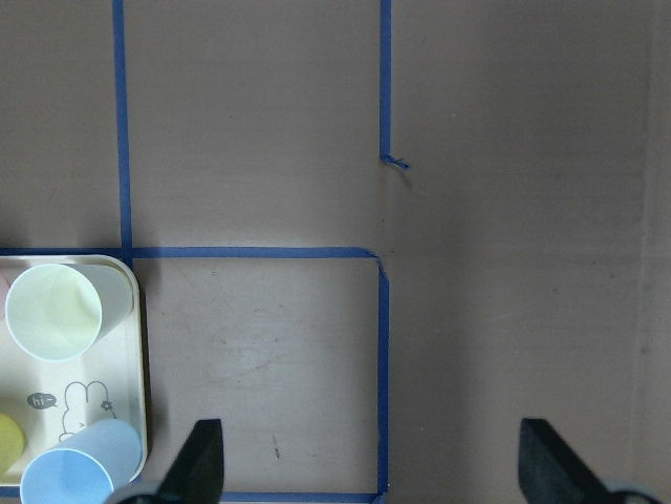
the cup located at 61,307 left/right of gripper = left
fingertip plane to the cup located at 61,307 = 27.7 cm
